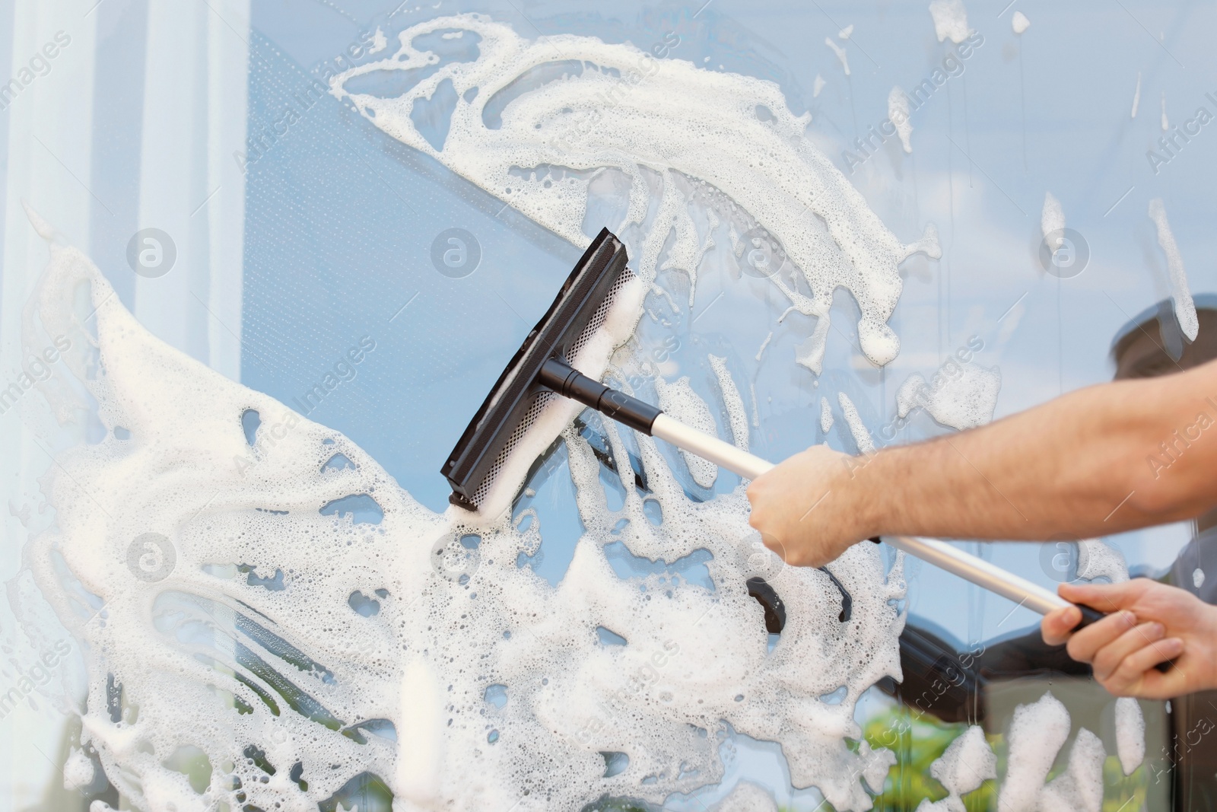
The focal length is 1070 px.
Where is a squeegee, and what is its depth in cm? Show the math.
Position in the image: (645, 419)
Edge pixels: (514, 361), (1103, 614)
Span in pixels = sqrt((1103 - 514)^2 + (614 - 361)^2) = 641 px
True span: about 49.8 cm
Depth = focal length * true span / span in pixels = 1070 * 49.8 / 641 = 83.1 cm
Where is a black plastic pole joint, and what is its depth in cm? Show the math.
Position in the image: (598, 396)
Edge pixels: (541, 367), (654, 421)
Span in pixels = sqrt((654 - 541)^2 + (421 - 367)^2) = 125 px
True span: about 9.7 cm
Depth = focal length * true span / span in pixels = 1070 * 9.7 / 125 = 83.0 cm
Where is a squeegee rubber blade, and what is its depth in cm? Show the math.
Position in the image: (529, 367)
Edge pixels: (453, 501), (616, 239)
Span in pixels = sqrt((616 - 453)^2 + (501 - 239)^2) = 309 px
True span: about 24.2 cm
Depth = focal length * true span / span in pixels = 1070 * 24.2 / 309 = 83.8 cm
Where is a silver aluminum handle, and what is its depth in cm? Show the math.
Position in the image: (900, 542)
Edge pixels: (651, 425), (1068, 604)
Span in pixels = sqrt((1068 - 651)^2 + (604 - 425)^2) = 454 px
True span: about 31.8 cm
Depth = focal length * true span / span in pixels = 1070 * 31.8 / 454 = 74.9 cm
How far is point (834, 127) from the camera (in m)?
0.973
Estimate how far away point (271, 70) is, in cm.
95.2
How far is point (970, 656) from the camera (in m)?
0.880
